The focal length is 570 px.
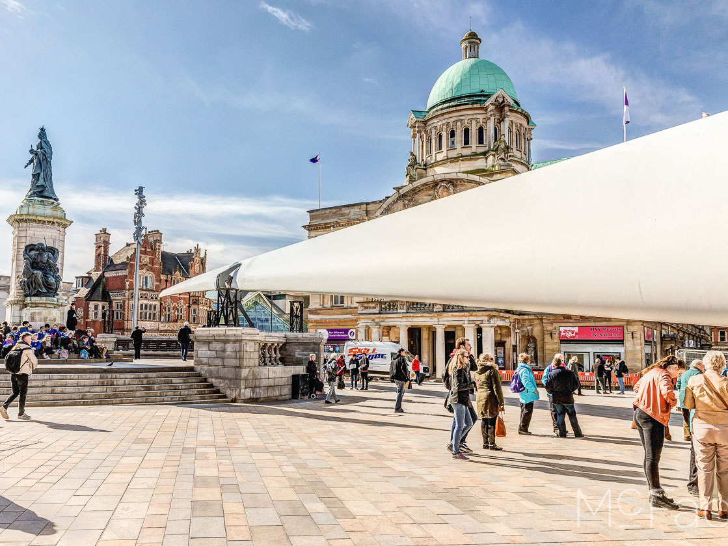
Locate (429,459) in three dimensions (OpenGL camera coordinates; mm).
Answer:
(993, -2835, -8662)

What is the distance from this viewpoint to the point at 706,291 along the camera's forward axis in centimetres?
215

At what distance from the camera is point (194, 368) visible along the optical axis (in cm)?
1754

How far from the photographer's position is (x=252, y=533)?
498 cm

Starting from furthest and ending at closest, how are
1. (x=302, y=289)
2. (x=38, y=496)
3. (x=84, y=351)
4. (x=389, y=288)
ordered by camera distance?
(x=84, y=351)
(x=38, y=496)
(x=302, y=289)
(x=389, y=288)

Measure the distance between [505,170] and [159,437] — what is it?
41.1m

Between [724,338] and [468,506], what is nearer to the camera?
[468,506]

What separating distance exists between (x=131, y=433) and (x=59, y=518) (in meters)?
4.96

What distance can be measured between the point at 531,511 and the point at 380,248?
381 cm

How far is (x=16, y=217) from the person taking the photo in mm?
28989

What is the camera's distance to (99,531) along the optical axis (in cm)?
493

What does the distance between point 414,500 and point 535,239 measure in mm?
4405

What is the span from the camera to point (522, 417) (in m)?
11.7

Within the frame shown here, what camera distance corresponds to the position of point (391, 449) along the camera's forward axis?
945 cm

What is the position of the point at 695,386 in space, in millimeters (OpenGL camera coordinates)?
(3355, -1147, -5733)

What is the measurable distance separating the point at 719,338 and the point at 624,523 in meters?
64.8

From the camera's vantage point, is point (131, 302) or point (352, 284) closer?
point (352, 284)

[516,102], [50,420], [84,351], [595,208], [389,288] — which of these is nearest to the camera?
[595,208]

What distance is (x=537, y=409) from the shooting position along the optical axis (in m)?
16.9

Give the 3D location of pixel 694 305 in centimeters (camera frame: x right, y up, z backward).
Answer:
(130, -13, -222)

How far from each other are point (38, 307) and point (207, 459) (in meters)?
24.3

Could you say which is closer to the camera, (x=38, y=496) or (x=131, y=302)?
(x=38, y=496)

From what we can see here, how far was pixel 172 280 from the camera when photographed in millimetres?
68983
